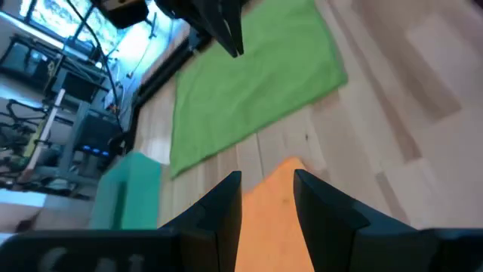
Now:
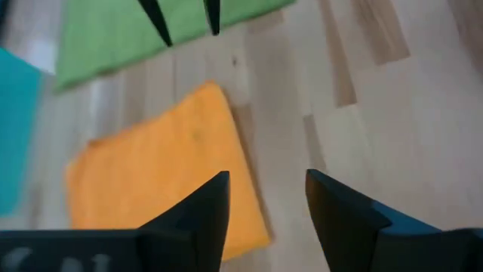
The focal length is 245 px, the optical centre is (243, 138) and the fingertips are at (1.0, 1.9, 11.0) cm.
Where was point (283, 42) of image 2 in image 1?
[344, 115]
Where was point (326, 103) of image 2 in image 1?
[393, 160]
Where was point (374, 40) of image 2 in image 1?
[424, 101]
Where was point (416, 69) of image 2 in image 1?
[472, 120]
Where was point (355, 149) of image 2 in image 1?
[432, 198]
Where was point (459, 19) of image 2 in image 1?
out of view
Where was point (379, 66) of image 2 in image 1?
[435, 122]
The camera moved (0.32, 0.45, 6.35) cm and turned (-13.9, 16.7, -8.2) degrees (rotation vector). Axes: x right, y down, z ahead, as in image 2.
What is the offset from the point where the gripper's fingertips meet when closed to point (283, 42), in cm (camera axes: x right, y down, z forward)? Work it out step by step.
In image 1: (344, 115)
Lens distortion: small
Without the rotation = (344, 115) rotated by (13.9, -16.7, 8.2) degrees = (276, 66)
Parallax in y = 66 − 42 = 24 px
Pixels from centre = 66 − 138 = -72 px
Depth = (focal length × move down − pixels from centre × move ahead) / parallax = (245 × 0.45 − (-72) × 6.35) / 24 = (110.25 − (-457.2)) / 24 = 567.45 / 24 = 23.6 cm
Right of the camera = (x − centre x) × depth / focal length = (283 − 243) × 23.6 / 245 = 3.9 cm
Down from the camera = (y − centre y) × depth / focal length = (42 − 138) × 23.6 / 245 = -9.2 cm
From the fingertips = (right, down, depth) − fingertips = (3.9, -9.2, 23.6) − (1.0, 1.9, 11.0) = (2.9, -11.1, 12.6) cm
Between the fingers? no
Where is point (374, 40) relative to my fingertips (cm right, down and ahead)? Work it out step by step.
In image 1: (424, 101)
Lens distortion: small
Without the rotation = (424, 101) rotated by (13.9, -16.7, 8.2) degrees = (344, 67)
Parallax in x = 344 − 374 = -30 px
Pixels from centre = 344 − 243 = 101 px
Depth = (focal length × move right − pixels from centre × move ahead) / parallax = (245 × 0.32 − 101 × 6.35) / (-30) = (78.4 − 641.35) / (-30) = -562.95 / (-30) = 18.8 cm
Right of the camera ≈ 10.2 cm
Down from the camera ≈ -7.6 cm
From the fingertips = (right, down, depth) − fingertips = (10.2, -7.6, 18.8) − (1.0, 1.9, 11.0) = (9.2, -9.5, 7.8) cm
Between the fingers? no
